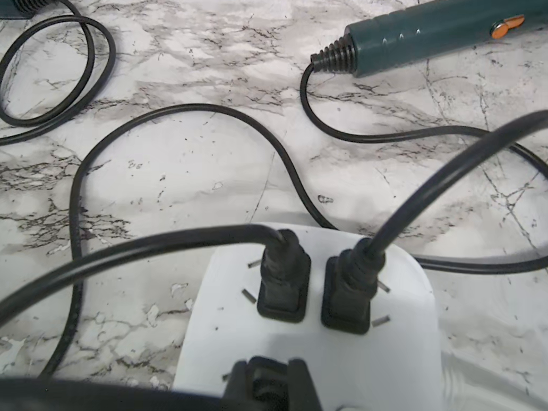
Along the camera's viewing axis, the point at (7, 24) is thirty-one centimetres out.
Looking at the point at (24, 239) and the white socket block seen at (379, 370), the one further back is the point at (24, 239).
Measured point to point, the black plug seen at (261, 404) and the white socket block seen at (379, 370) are six centimetres apart.
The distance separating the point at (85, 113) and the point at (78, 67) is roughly five centimetres.
